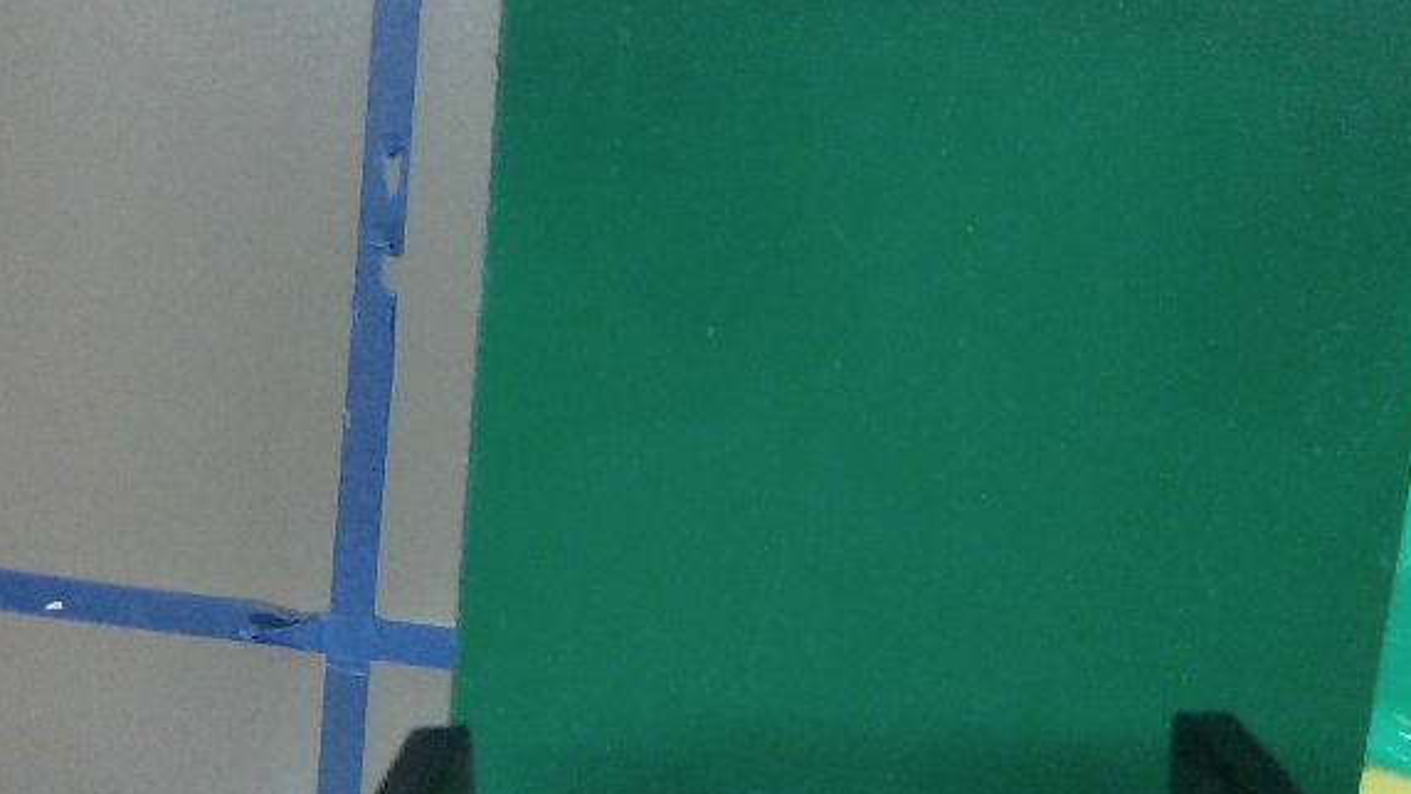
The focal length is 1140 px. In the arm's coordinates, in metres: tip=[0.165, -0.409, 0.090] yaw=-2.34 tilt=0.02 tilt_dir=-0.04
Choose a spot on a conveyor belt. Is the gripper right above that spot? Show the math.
Conveyor belt: at (923, 361)
Where the gripper would land: (808, 681)
Offset right in the image ≈ 0.019 m
Offset up in the image ≈ 0.053 m
Image right, in the arm's axes = (cos(yaw), sin(yaw)) = (cos(-2.34), sin(-2.34)) = (-0.696, -0.718)
Image up, in the arm's axes = (-sin(yaw), cos(yaw)) = (0.718, -0.696)
Move = offset right · image right + offset up · image up = 0.019 · (-0.696, -0.718) + 0.053 · (0.718, -0.696) = (0.025, -0.051) m
Goal = tip + move = (0.165, -0.409) + (0.025, -0.051) = (0.190, -0.460) m
Length of the move = √(0.025² + (-0.051)²) = 0.057 m
Lined up (within 0.02 m)? 0.057 ≥ 0.02, so no
